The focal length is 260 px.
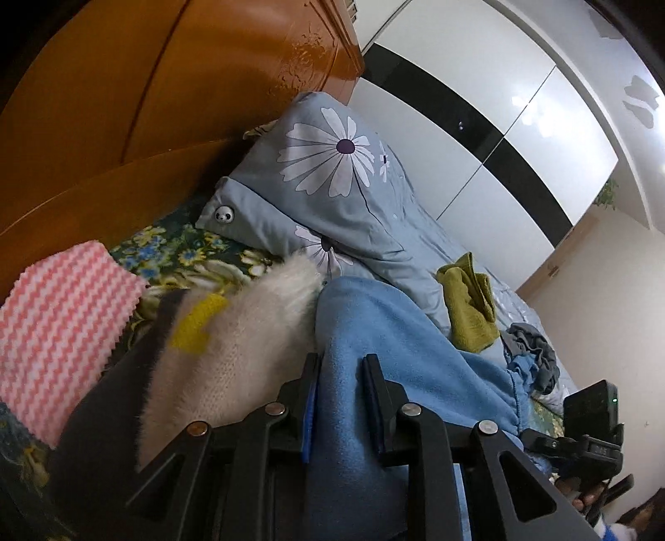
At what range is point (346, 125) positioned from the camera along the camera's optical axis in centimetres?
40.1

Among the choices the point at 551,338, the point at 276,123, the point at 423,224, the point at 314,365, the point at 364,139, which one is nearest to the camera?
the point at 314,365

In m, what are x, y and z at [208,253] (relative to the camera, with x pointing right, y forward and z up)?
(-0.208, 0.373, 0.062)

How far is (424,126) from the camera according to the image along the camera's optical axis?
1337mm

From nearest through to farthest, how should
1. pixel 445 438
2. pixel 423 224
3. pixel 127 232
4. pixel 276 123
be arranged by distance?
pixel 445 438, pixel 127 232, pixel 276 123, pixel 423 224

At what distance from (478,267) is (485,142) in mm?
912

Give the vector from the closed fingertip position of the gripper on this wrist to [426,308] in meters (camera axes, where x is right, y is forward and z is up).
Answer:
(0.181, 0.363, 0.001)

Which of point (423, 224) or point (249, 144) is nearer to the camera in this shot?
point (249, 144)

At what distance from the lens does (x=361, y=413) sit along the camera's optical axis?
0.288 feet

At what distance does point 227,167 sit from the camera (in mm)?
481

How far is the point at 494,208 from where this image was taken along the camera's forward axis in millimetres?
1549

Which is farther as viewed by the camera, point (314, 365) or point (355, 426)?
point (314, 365)

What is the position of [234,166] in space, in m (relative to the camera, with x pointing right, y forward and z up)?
(-0.237, 0.508, 0.291)

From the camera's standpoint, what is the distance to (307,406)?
82mm

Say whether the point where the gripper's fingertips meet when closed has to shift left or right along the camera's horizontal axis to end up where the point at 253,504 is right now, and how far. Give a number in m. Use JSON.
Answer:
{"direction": "left", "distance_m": 0.018}

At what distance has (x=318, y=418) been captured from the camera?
0.085 metres

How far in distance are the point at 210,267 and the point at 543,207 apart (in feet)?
7.187

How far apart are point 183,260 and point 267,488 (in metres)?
0.376

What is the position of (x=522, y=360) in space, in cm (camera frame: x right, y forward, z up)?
(57.8, 61.9, -21.4)

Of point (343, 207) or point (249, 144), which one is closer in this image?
point (343, 207)

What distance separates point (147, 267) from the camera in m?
0.293

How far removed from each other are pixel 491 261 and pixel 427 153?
0.993m

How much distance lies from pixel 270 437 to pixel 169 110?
356 mm

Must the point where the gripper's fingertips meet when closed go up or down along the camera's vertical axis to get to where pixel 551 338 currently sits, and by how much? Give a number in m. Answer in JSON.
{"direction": "down", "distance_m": 0.519}

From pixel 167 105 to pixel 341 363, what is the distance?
34.0 centimetres

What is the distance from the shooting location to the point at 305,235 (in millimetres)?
421

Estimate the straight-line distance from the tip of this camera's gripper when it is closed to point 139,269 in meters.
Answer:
0.323
